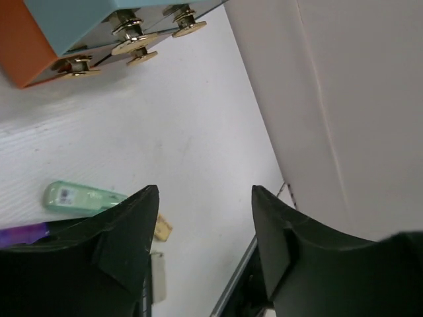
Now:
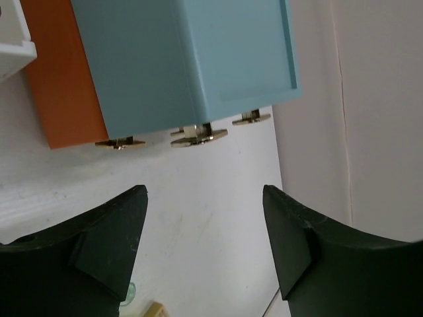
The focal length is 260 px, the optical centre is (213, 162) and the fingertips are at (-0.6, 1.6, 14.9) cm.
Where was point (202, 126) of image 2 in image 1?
[129, 22]
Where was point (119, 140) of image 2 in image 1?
[76, 68]
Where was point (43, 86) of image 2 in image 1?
out of view
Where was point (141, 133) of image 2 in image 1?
[78, 37]
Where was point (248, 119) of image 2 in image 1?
[183, 27]
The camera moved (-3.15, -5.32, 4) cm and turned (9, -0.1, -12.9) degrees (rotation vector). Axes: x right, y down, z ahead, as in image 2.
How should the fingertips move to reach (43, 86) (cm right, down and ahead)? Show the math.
Match in image 1: out of view, so can't triangulate
Depth: about 16.9 cm
Right of the camera: about -11.2 cm
Down from the camera: about -5.0 cm
Offset = (right, down, depth) - fingertips = (-11.2, -5.0, 16.9) - (-0.6, 1.6, 14.9) = (-10.6, -6.6, 2.0) cm
Is that point where the fingertips would close? no
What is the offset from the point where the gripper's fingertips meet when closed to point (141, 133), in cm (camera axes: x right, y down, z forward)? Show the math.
Match in image 1: (78, 37)
Lens distortion: small
With the camera's turn undone = (78, 37) rotated by (-9, 0.1, 12.9) degrees = (112, 59)
Disparity in y = 59 - 133 = -74 px
Pixels from centre = 59 - 162 = -103 px
Depth = (focal length * move down - pixels from centre * move ahead) / disparity = (260 * (-5.32) - (-103) * 4) / (-74) = (-1383.2 - (-412)) / (-74) = -971.2 / (-74) = 13.1 cm
Right of the camera = (x - centre x) * depth / focal length = (141 - 213) * 13.1 / 260 = -3.6 cm
Down from the camera = (y - centre y) * depth / focal length = (133 - 162) * 13.1 / 260 = -1.5 cm
Offset = (right, down, depth) - fingertips = (-3.6, -1.5, 13.1) - (-0.6, 1.6, 14.9) = (-3.0, -3.1, -1.8) cm
Is that point where the fingertips would close? no
